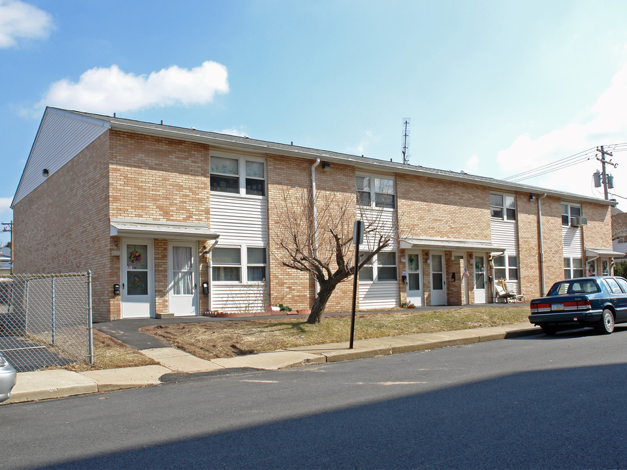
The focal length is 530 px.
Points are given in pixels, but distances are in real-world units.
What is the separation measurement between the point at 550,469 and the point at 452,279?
18.7m

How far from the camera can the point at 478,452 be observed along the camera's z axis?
4631 mm

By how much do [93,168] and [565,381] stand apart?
14.1 meters

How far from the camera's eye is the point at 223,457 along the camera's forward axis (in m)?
4.64

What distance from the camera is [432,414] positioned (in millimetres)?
5960

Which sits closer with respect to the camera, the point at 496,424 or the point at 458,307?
the point at 496,424

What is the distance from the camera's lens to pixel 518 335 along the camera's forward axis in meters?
14.5

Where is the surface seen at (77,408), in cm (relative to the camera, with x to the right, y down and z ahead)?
(-307, 226, 691)

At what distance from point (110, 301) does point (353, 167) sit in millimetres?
9835

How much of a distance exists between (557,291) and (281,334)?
812 centimetres

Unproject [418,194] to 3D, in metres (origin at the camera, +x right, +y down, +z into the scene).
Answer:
(4.31, -1.67, 21.66)

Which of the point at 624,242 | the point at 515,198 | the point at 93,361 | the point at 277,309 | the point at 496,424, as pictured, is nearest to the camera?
the point at 496,424

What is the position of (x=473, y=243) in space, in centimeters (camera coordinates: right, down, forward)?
(686, 38, 2277)

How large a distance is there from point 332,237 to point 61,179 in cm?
1022

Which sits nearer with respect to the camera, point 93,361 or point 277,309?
point 93,361

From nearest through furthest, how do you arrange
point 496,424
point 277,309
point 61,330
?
point 496,424 < point 61,330 < point 277,309

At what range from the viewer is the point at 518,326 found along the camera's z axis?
1595cm

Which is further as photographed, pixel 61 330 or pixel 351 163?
pixel 351 163

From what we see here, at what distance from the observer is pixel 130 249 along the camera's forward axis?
15.4 metres

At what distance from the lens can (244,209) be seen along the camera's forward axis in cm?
1746

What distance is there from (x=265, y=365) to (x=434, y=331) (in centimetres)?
612

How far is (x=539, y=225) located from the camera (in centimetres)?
2626

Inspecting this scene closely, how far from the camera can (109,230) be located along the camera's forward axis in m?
15.0
